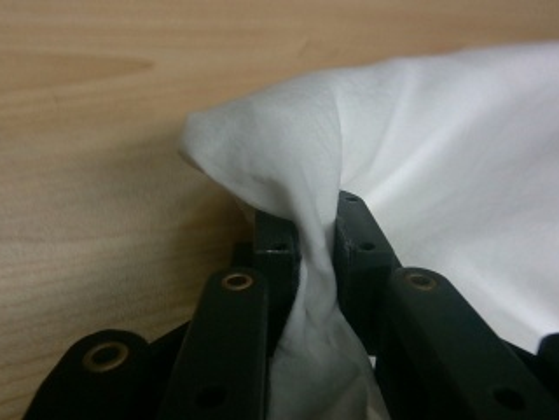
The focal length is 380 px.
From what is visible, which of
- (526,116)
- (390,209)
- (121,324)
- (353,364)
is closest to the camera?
(353,364)

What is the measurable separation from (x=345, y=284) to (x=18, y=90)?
0.113 meters

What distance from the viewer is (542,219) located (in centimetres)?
15.3

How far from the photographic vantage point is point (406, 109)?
0.132m

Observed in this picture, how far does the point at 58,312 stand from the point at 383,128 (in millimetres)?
109

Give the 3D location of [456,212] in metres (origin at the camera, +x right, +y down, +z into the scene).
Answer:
(0.065, 0.001, 0.140)

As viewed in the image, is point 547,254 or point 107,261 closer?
point 107,261

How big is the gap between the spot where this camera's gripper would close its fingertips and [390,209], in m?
0.035

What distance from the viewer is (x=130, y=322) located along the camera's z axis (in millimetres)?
100

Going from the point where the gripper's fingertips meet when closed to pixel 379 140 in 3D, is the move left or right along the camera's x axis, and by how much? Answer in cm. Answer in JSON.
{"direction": "right", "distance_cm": 2.6}

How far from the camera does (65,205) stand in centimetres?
10.6

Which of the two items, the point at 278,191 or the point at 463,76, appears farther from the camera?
the point at 463,76

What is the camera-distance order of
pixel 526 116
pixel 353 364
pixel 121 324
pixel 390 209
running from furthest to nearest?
pixel 526 116, pixel 390 209, pixel 121 324, pixel 353 364

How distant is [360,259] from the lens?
0.078 m

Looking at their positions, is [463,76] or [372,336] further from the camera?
[463,76]

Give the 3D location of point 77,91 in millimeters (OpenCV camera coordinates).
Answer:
(-66, -38, 121)

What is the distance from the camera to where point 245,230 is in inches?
4.71

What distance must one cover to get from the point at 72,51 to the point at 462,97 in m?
0.143

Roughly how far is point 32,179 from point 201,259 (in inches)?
2.09

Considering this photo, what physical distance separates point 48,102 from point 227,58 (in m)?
0.068

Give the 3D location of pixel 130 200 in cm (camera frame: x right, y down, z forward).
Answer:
(-4.5, -0.3, 11.3)

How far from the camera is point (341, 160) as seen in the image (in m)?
0.101

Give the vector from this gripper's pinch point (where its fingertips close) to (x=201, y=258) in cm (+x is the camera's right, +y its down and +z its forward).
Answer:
(-3.1, 0.7, 0.1)

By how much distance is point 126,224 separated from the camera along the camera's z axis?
0.362ft

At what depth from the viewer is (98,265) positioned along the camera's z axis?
0.338 ft

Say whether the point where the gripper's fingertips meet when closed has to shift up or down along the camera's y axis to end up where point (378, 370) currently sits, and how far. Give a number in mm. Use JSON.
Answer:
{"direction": "down", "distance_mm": 25}

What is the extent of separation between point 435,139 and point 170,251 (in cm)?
10.2
